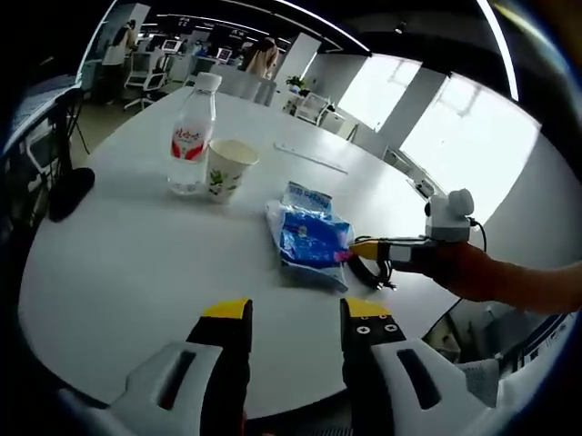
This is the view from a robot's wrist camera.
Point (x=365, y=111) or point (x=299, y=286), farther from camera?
Point (x=365, y=111) is more distant.
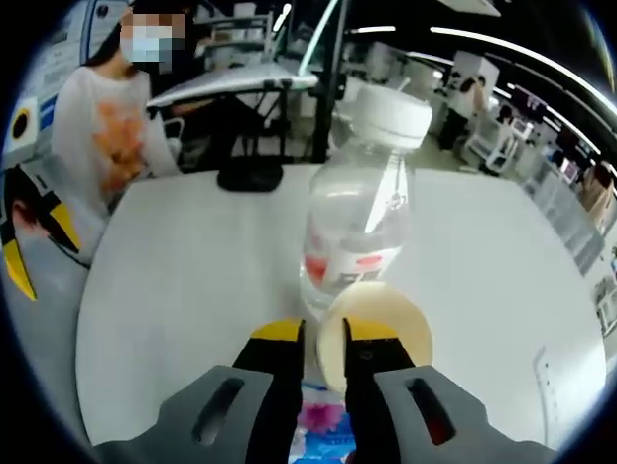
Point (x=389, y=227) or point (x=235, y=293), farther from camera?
Point (x=235, y=293) is more distant.
